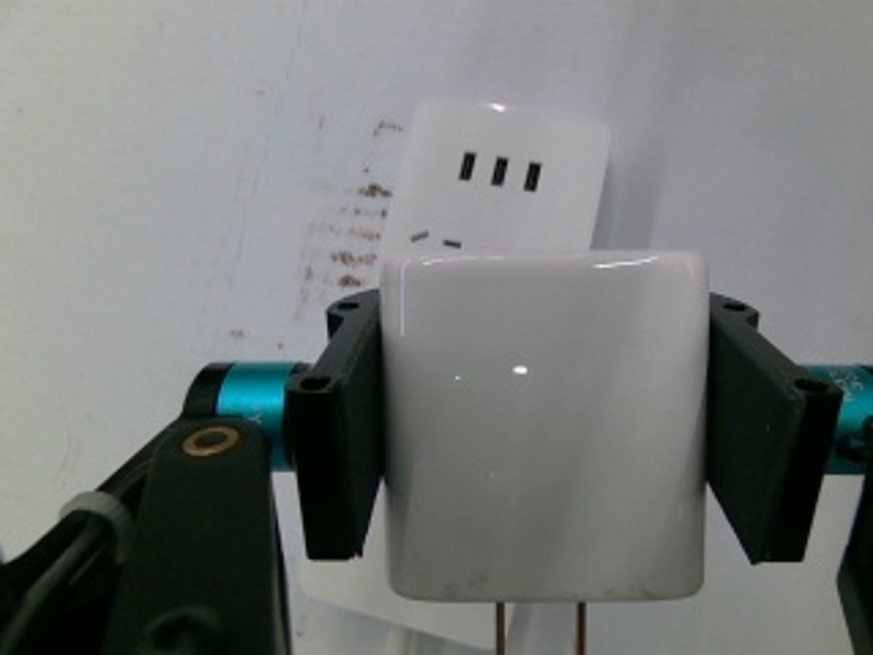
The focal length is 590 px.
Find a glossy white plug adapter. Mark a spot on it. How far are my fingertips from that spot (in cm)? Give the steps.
Where the fingertips would meet: pixel (533, 366), depth ≈ 11.4 cm
Glossy white plug adapter: pixel (544, 347), depth ≈ 7.3 cm
Forward = object depth - fingertip depth = 7.3 - 11.4 = -4.1 cm
Right of the fingertips ≈ -0.2 cm
Down from the fingertips ≈ -0.5 cm
Total distance = √(forward² + right² + down²) = √((-4.1)² + (-0.2)² + (-0.5)²) = 4.1 cm
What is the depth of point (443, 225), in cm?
24.8
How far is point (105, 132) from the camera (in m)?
0.31
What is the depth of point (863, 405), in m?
0.07
